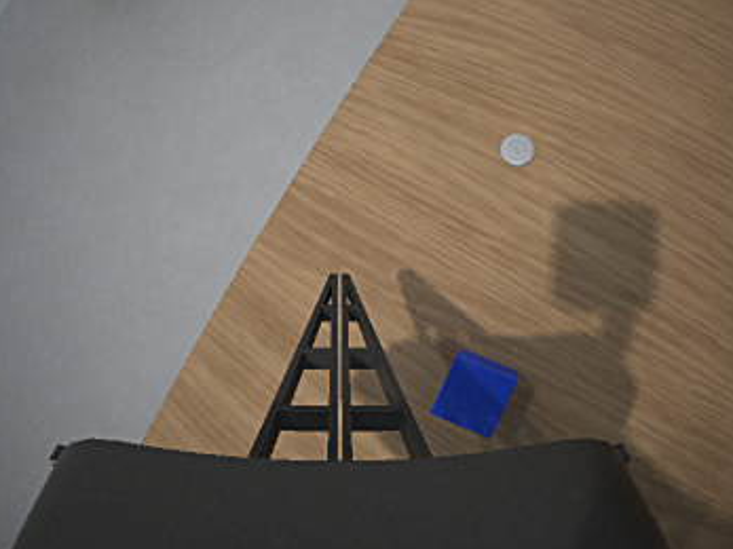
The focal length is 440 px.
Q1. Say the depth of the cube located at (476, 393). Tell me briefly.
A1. About 21.4 cm.

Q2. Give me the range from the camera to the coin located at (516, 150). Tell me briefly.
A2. Around 24.9 cm.

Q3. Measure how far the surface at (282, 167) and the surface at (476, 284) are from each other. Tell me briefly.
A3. About 117.9 cm apart.

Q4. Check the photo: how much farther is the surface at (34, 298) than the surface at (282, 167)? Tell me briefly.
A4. Something like 37.4 cm.

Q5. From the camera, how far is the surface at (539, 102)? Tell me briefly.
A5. Looks like 24.8 cm.

